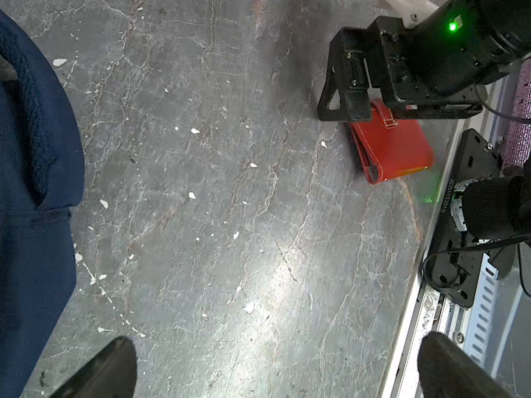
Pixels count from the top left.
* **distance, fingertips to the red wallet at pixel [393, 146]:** 286 millimetres
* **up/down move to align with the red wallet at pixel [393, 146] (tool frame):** 36 millimetres down
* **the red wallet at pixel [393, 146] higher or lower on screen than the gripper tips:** higher
